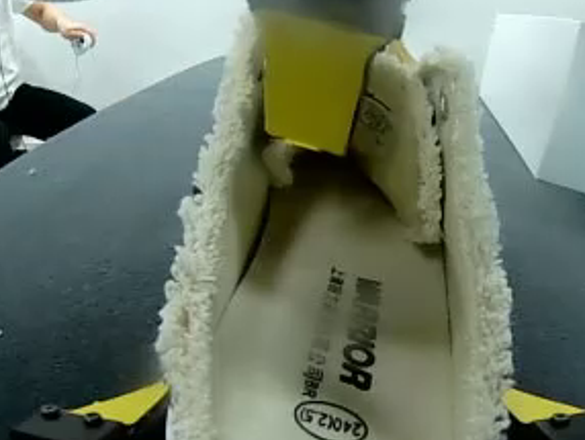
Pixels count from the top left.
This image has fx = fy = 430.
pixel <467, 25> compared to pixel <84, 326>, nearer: Pixel <84, 326>.
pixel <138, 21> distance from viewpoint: 141 centimeters.
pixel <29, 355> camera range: 12 centimeters.
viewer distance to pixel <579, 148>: 29 centimeters.
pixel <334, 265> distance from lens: 14 centimeters.
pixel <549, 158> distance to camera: 31 centimeters.
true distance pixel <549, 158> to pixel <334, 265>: 27 centimeters.
